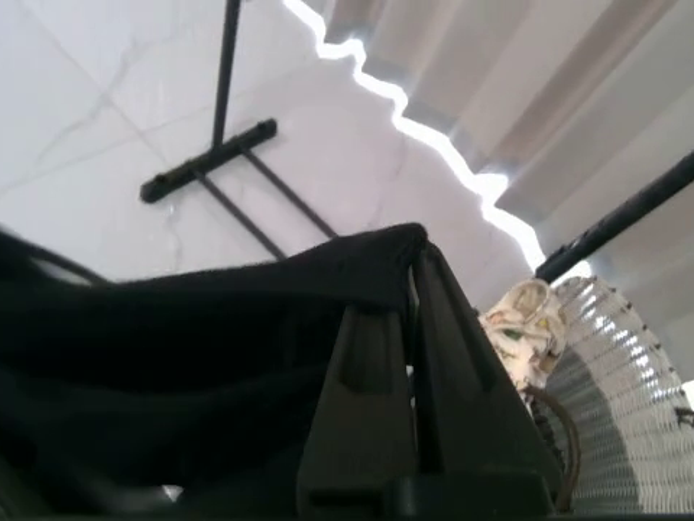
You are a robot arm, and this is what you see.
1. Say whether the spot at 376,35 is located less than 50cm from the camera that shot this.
No
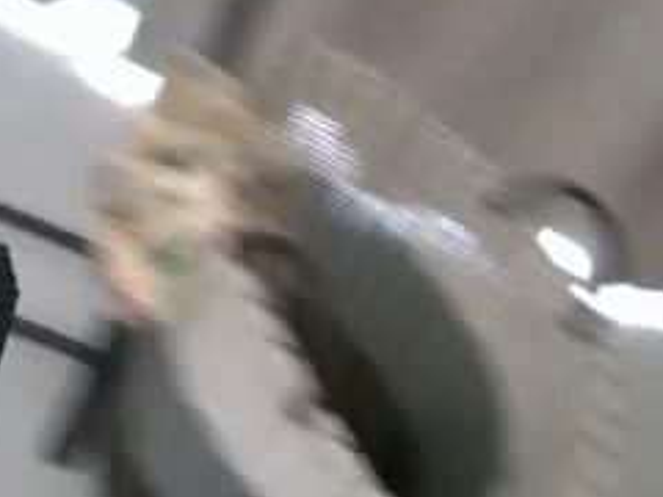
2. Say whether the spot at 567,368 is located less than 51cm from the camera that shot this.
No
